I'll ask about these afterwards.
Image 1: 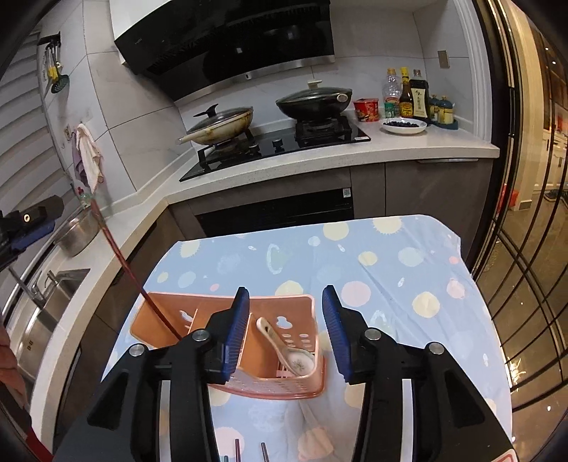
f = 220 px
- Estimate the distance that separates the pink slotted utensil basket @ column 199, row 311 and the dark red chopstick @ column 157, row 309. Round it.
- It comes to 2 inches.
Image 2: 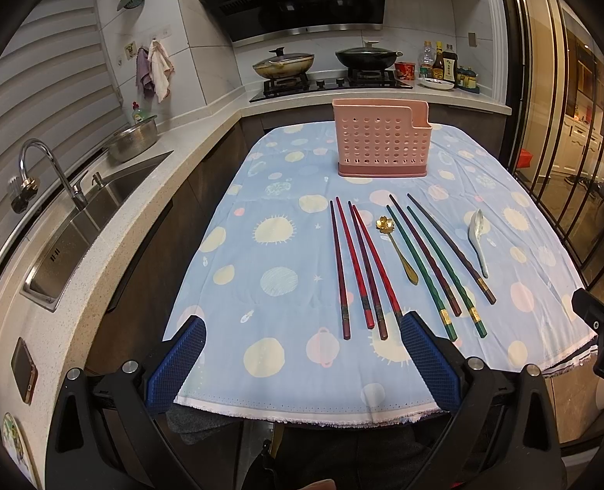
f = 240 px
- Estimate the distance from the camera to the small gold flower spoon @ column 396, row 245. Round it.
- Somewhere near 12 inches.
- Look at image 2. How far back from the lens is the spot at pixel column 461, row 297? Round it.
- Maybe 9 inches.
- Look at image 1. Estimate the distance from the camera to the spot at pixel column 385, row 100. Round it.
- Somewhere near 35 inches.
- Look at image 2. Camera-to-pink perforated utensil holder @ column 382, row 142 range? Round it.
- 15 inches, roughly.
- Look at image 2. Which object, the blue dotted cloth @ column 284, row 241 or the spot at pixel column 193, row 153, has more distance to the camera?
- The more distant is the spot at pixel column 193, row 153.
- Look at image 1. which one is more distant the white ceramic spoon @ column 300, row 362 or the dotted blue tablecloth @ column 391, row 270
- It's the dotted blue tablecloth.
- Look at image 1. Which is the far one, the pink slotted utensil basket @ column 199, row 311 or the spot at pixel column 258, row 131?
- The farther one is the spot at pixel column 258, row 131.
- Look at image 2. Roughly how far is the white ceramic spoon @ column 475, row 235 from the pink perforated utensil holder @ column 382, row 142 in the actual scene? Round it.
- Close to 9 inches.
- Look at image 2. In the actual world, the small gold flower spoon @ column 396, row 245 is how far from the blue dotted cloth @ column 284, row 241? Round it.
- Around 6 inches.
